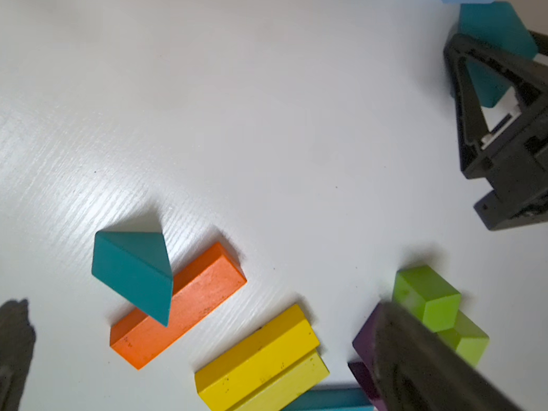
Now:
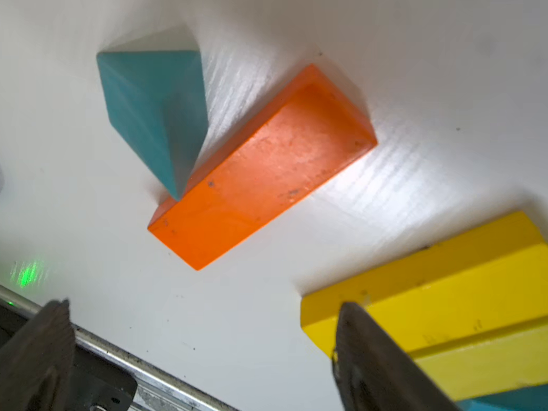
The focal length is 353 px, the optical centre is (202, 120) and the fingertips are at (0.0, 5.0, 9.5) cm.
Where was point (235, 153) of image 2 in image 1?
[180, 291]
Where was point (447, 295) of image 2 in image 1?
[271, 352]
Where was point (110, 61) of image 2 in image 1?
[106, 237]
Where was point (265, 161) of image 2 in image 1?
[195, 294]
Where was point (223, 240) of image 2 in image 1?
[160, 345]
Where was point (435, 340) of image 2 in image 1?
[265, 379]
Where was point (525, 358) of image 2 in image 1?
[300, 378]
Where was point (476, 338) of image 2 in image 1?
[282, 373]
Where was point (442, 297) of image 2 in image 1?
[269, 354]
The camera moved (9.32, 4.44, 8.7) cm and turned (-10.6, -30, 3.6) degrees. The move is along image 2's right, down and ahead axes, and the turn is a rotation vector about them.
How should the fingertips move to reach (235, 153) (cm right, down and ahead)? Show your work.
In image 1: (180, 291)
Lens distortion: small
With the camera's turn undone = (180, 291) rotated by (10.6, 30, -3.6) degrees = (382, 225)
Disparity in x = 382 - 235 = 147 px
Pixels from centre = 382 - 202 = 180 px
Depth = (focal length * move right - pixels from centre * move ahead) / disparity = (353 * 9.32 - 180 * 8.7) / 147 = (3289.96 - 1566) / 147 = 1723.96 / 147 = 11.7 cm
Right of the camera = (x - centre x) * depth / focal length = (235 - 202) * 11.7 / 353 = 1.1 cm
Down from the camera = (y - centre y) * depth / focal length = (153 - 120) * 11.7 / 353 = 1.1 cm
From the fingertips = (right, down, depth) - fingertips = (1.1, 1.1, 11.7) - (0.0, 5.0, 9.5) = (1.1, -3.9, 2.2) cm
Would closing now pinch that exact spot? no
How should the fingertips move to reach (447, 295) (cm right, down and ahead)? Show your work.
In image 1: (271, 352)
Lens distortion: small
With the camera's turn undone = (271, 352) rotated by (10.6, 30, -3.6) degrees = (503, 306)
Disparity in x = 503 - 447 = 56 px
Pixels from centre = 503 - 202 = 301 px
Depth = (focal length * move right - pixels from centre * move ahead) / disparity = (353 * 9.32 - 301 * 8.7) / 56 = (3289.96 - 2618.7) / 56 = 671.26 / 56 = 12.0 cm
Right of the camera: about 8.3 cm
Down from the camera: about 5.6 cm
From the fingertips = (right, down, depth) - fingertips = (8.3, 5.6, 12.0) - (0.0, 5.0, 9.5) = (8.3, 0.6, 2.5) cm
Would closing now pinch that exact spot? no
